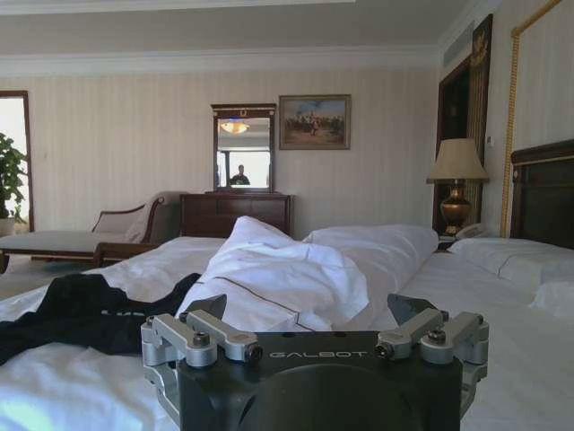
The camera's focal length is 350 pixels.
1. depth of the point at (61, 109)
Its depth is about 417 cm.
2. How far off is the point at (287, 254) from whoever took this picture?
80 cm from the camera.
3. Would you say the point at (57, 214) is behind the point at (457, 94), depth-wise, from the camera's view?
Yes
4. In terms of distance from the camera, does the point at (261, 126) exceed the point at (459, 40)?
Yes
